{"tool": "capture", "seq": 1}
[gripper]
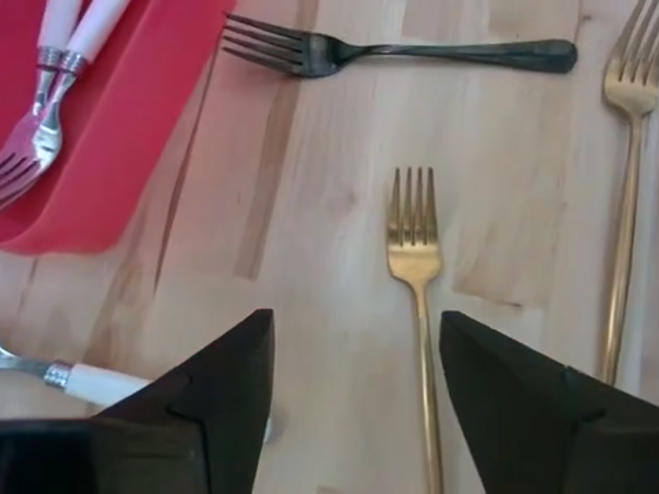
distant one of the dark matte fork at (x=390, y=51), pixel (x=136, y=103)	the dark matte fork at (x=390, y=51)
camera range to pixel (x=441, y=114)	21.9 cm
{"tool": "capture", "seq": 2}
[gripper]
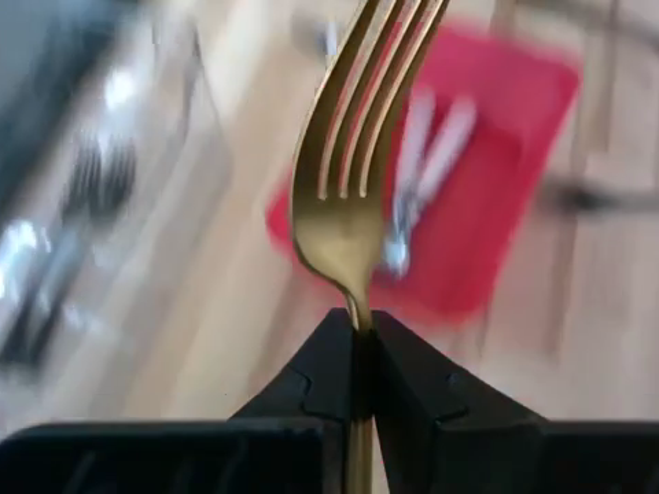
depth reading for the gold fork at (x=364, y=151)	10.0 cm
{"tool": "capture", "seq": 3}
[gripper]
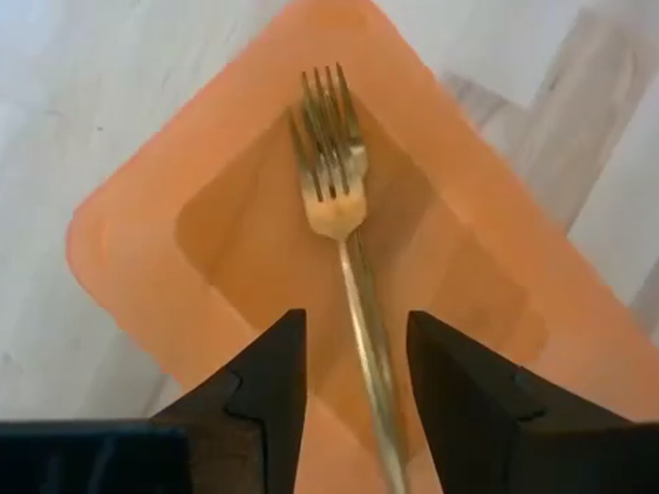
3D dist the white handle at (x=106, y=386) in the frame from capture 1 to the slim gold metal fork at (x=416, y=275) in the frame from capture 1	14.1 cm
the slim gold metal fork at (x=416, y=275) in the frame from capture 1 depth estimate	20.3 cm
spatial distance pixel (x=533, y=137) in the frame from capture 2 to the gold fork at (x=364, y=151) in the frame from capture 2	25.6 cm
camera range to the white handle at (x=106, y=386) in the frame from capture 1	17.9 cm
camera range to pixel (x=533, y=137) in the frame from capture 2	31.1 cm
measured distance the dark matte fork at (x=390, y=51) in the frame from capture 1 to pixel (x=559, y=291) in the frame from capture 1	14.1 cm
